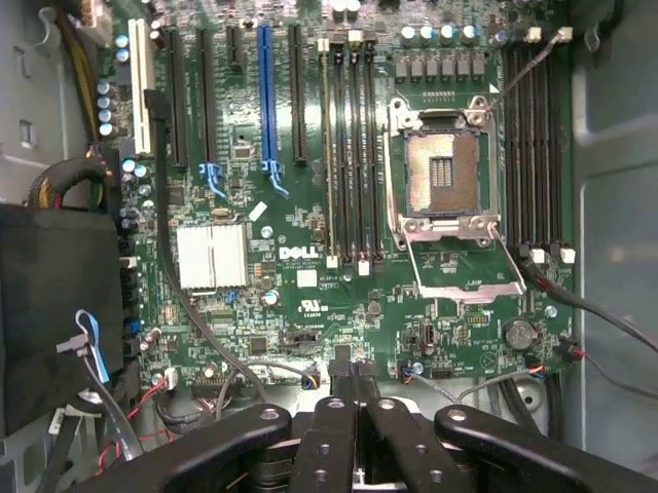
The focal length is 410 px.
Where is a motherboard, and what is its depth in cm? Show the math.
Position in the image: (362, 180)
Endpoints: (122, 195), (569, 186)
Span in the image = sqrt((569 - 122)^2 + (195 - 186)^2) = 447 px
Actual span: about 31.0 cm
Distance = focal length * actual span / span in the image = 410 * 31.0 / 447 = 28.4 cm
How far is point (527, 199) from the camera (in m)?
0.275
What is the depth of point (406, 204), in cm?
27.5
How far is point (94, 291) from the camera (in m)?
0.227
